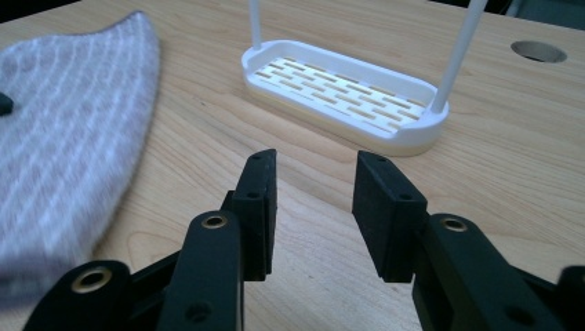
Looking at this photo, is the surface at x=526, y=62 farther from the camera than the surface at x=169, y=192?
yes

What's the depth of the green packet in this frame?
I can't see the green packet here.

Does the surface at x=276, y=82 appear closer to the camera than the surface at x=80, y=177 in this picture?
no

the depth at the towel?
In camera coordinates, the towel has a depth of 206mm.

